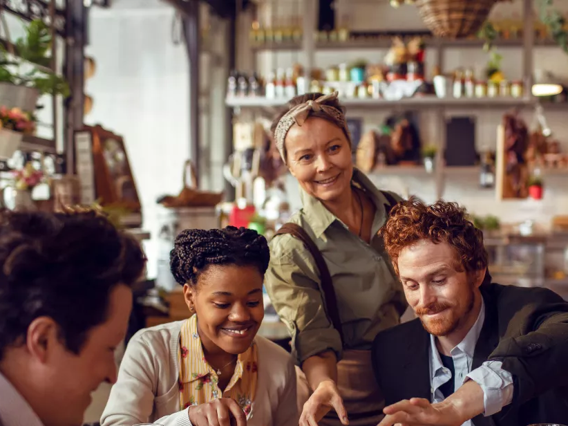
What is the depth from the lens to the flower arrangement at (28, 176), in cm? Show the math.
Edge pixels: (12, 176), (45, 176)
Real size across the view ≈ 15.9 cm
Apparent size = 45 − 12 = 33 px
Focal length ≈ 810 px
Distance = focal length × real size / apparent size = 810 × 15.9 / 33 = 390.3 cm
